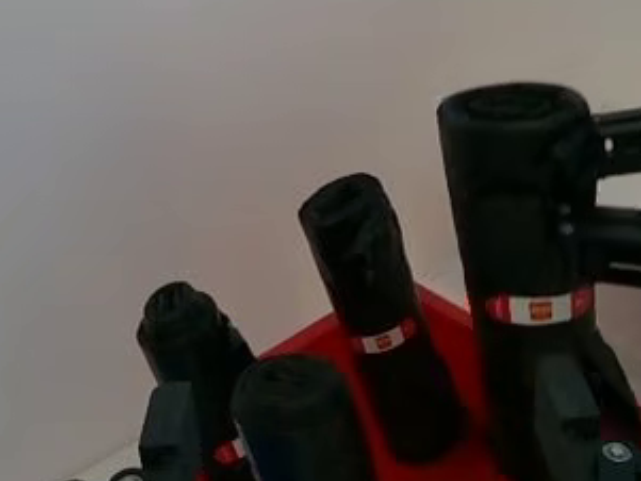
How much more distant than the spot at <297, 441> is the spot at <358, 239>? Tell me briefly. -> The spot at <358, 239> is farther by 109 millimeters.
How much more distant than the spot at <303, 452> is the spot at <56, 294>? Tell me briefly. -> The spot at <56, 294> is farther by 223 millimeters.
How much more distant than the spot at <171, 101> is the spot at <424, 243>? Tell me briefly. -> The spot at <424, 243> is farther by 128 millimeters.
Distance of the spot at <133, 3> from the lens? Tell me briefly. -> About 475 millimeters.
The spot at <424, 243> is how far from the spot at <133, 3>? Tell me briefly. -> About 281 millimeters apart.
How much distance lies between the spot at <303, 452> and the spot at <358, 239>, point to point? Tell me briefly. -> Close to 129 millimeters.
